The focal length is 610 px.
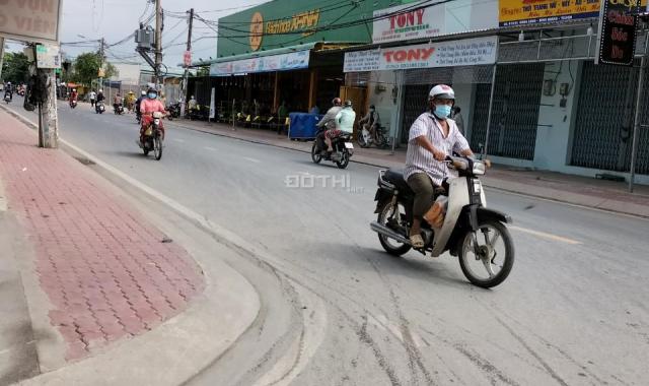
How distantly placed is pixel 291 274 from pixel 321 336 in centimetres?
156

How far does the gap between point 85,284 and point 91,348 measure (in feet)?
3.97

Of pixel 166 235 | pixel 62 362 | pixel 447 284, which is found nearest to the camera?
pixel 62 362

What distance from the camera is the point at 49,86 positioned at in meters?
13.9

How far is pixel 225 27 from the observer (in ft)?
150

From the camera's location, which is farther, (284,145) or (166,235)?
(284,145)

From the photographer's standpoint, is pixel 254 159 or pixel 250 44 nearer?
pixel 254 159

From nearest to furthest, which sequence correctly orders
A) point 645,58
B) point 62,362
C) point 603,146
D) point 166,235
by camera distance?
point 62,362, point 166,235, point 645,58, point 603,146

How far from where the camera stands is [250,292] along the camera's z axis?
5.16 m

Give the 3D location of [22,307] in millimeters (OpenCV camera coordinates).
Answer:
(-2033, 769, 4082)

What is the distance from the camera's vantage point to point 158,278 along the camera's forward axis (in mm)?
5051

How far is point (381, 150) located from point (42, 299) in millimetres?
20345

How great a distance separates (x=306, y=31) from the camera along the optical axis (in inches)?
1249

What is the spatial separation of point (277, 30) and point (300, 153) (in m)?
18.7

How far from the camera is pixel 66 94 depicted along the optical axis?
7869 centimetres

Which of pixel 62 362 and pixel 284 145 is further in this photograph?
pixel 284 145

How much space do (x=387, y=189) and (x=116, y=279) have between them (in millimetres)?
3072

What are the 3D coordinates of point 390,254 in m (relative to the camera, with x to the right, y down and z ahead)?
(0.74, 0.69, 6.77)

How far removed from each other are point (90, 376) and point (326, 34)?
30.1 m

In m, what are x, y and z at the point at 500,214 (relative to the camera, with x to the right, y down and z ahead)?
(1.56, 0.19, 5.37)

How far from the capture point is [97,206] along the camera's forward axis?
25.7ft

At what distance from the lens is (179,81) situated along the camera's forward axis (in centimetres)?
5294

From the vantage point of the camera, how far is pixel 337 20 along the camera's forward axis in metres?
30.3
